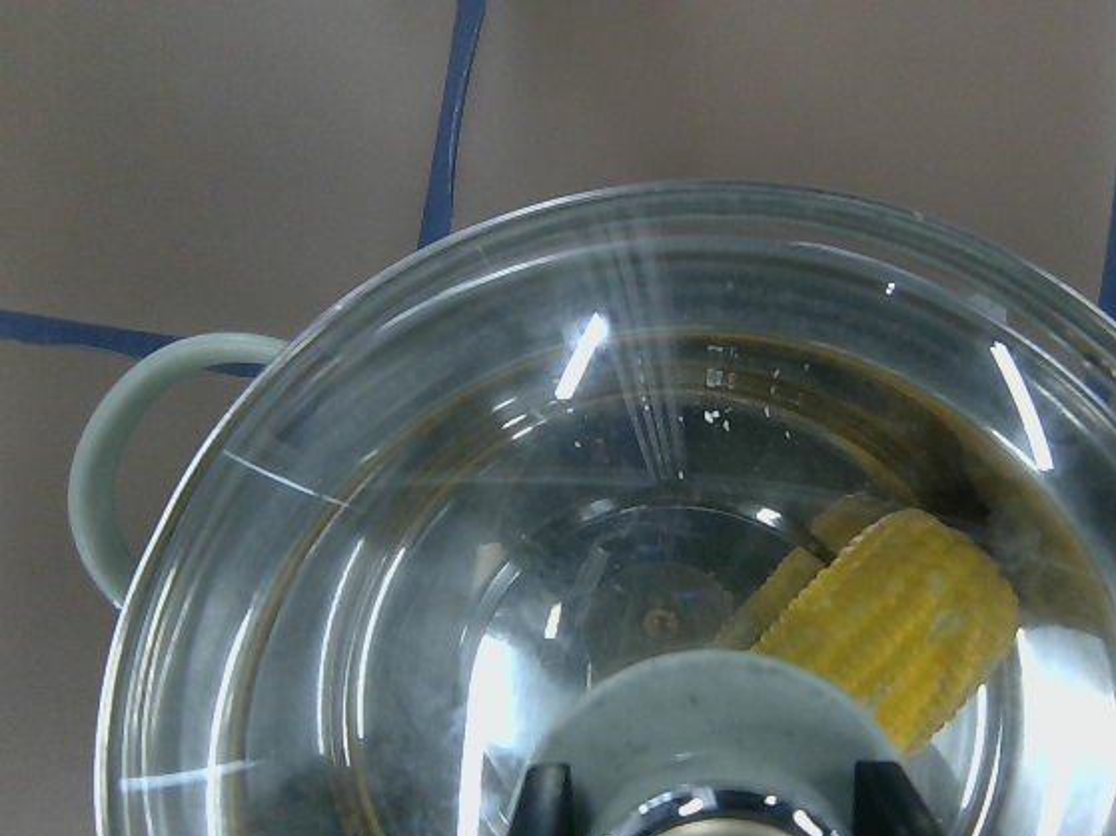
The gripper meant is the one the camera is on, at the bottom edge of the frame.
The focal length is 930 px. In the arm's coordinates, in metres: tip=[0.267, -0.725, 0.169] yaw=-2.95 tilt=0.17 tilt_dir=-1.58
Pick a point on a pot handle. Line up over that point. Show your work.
Pot handle: at (108, 559)
Going straight down, the gripper lands at: (711, 812)
Error right in the image ≈ -0.126 m
Error up in the image ≈ 0.046 m
Image right, in the arm's axes = (cos(yaw), sin(yaw)) = (cos(-2.95), sin(-2.95)) = (-0.982, -0.190)
Image up, in the arm's axes = (-sin(yaw), cos(yaw)) = (0.190, -0.982)
Move = error right × image right + error up × image up = -0.126 × (-0.982, -0.190) + 0.046 × (0.190, -0.982) = (0.132, -0.021) m
Target = tip + move = (0.267, -0.725) + (0.132, -0.021) = (0.399, -0.746) m
Length of the move = √(0.132² + (-0.021)²) = 0.134 m
Lined up to begin with (within 0.02 m)? 0.134 ≥ 0.02, so no
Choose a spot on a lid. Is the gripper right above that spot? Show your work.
Lid: at (460, 559)
Going straight down, the gripper lands at: (711, 812)
Error right in the image ≈ -0.060 m
Error up in the image ≈ 0.042 m
Image right, in the arm's axes = (cos(yaw), sin(yaw)) = (cos(-2.95), sin(-2.95)) = (-0.982, -0.190)
Image up, in the arm's axes = (-sin(yaw), cos(yaw)) = (0.190, -0.982)
Move = error right × image right + error up × image up = -0.060 × (-0.982, -0.190) + 0.042 × (0.190, -0.982) = (0.067, -0.030) m
Target = tip + move = (0.267, -0.725) + (0.067, -0.030) = (0.334, -0.755) m
Length of the move = √(0.067² + (-0.030)²) = 0.073 m
Lined up (within 0.02 m)? 0.073 ≥ 0.02, so no
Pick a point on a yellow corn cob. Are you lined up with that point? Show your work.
Yellow corn cob: at (907, 623)
Going straight down, the gripper lands at: (711, 812)
Error right in the image ≈ 0.058 m
Error up in the image ≈ 0.024 m
Image right, in the arm's axes = (cos(yaw), sin(yaw)) = (cos(-2.95), sin(-2.95)) = (-0.982, -0.190)
Image up, in the arm's axes = (-sin(yaw), cos(yaw)) = (0.190, -0.982)
Move = error right × image right + error up × image up = 0.058 × (-0.982, -0.190) + 0.024 × (0.190, -0.982) = (-0.052, -0.035) m
Target = tip + move = (0.267, -0.725) + (-0.052, -0.035) = (0.215, -0.760) m
Length of the move = √((-0.052)² + (-0.035)²) = 0.063 m
Lined up (within 0.02 m)? 0.063 ≥ 0.02, so no
